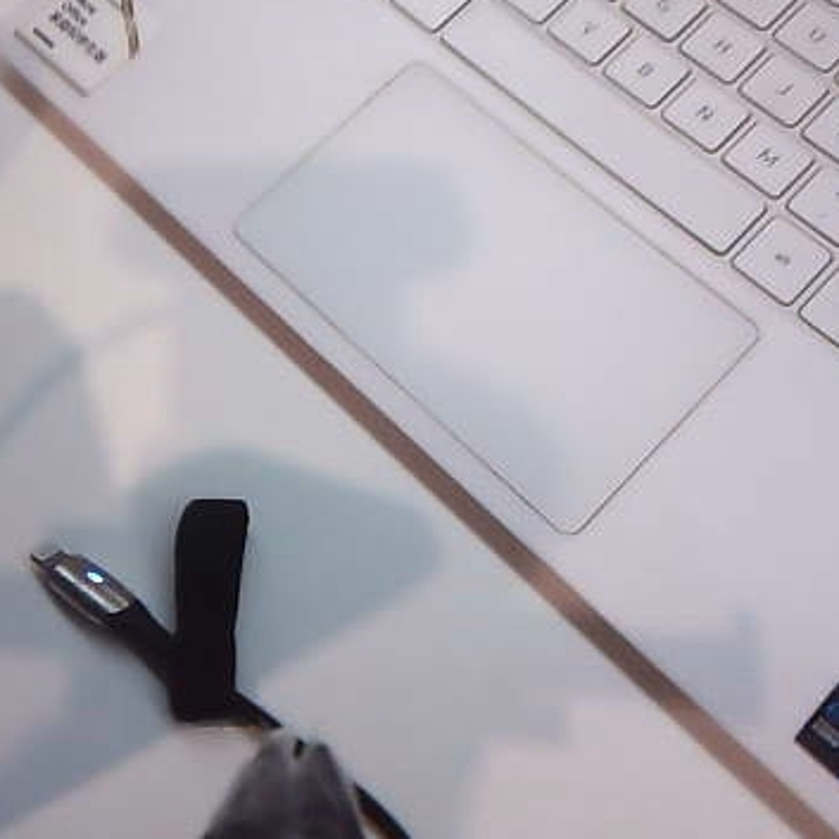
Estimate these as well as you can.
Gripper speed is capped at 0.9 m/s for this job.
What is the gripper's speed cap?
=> The gripper's speed is capped at 0.9 m/s.
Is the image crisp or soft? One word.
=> Soft
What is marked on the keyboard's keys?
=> The keys are marked with small grey letters, such as N and M.
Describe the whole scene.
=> A pale laptop with a large touchpad and white keys sits at an angle on a light surface, with soft bluish shadows around it. A dark cable with a metallic connector and a black strap lies in front of it. A sticker is at the laptop's corner, and a blurry dark grey tip shows at the bottom edge.
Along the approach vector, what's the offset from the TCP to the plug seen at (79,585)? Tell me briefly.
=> Approximately 4.4 inches.
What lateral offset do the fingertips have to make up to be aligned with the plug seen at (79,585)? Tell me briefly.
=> 2.4 inches to the left.
